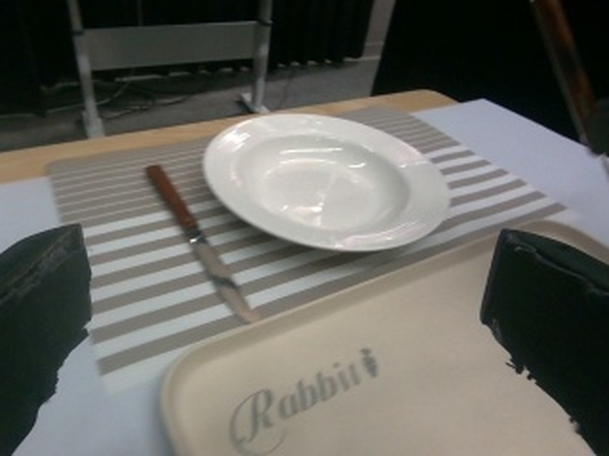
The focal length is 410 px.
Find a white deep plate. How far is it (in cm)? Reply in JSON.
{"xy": [324, 181], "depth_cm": 39.9}
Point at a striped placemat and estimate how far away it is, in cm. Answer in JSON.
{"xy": [158, 308], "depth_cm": 27.8}
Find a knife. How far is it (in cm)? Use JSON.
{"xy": [217, 270], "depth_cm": 30.3}
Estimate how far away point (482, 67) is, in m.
1.067
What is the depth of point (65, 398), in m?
0.227
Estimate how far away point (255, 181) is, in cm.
38.1
